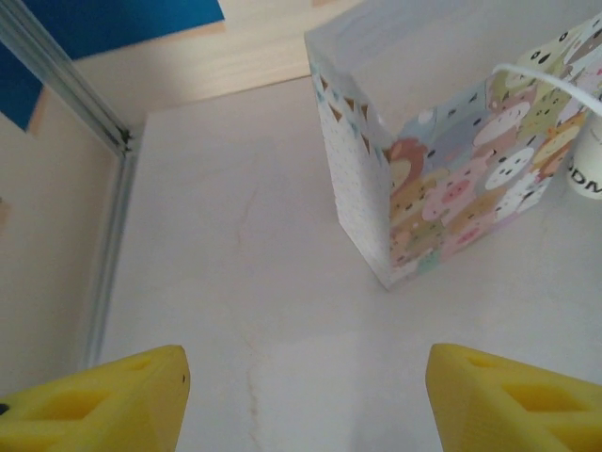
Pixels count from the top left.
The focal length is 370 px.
Where in the image do you see the bag, and how far from the camera (in centimetres)? Answer none if you can't see it.
(442, 198), 28.6 centimetres
